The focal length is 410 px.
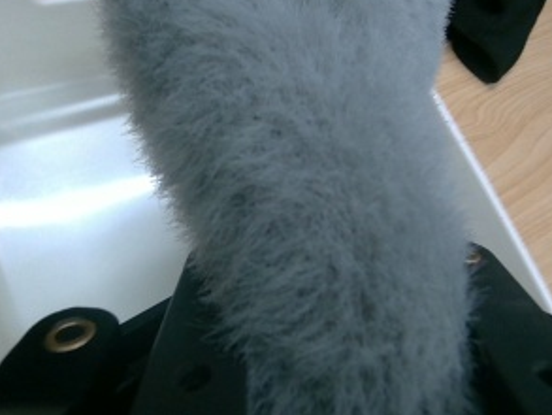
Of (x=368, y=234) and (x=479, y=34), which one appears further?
(x=479, y=34)

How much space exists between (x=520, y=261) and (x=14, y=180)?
233mm

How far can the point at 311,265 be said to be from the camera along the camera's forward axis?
6.0 centimetres

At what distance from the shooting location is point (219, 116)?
0.064m

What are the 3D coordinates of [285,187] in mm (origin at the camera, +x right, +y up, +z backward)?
(1, 3, -61)

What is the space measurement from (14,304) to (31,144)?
0.080m

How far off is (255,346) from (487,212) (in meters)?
0.139

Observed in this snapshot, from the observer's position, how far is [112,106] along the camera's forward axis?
23.1cm

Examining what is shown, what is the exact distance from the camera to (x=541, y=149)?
324 millimetres

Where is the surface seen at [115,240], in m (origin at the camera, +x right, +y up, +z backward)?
(-0.080, -0.017, -0.209)

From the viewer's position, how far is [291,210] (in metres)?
0.061

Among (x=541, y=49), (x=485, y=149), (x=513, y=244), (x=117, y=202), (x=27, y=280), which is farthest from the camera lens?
(x=541, y=49)

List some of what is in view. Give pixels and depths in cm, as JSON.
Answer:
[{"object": "mitten", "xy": [296, 180], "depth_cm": 6.2}]

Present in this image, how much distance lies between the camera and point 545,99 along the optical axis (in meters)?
0.348

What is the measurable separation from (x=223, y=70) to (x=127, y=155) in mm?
177

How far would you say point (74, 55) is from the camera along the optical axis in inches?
8.56

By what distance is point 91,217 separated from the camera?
209 millimetres
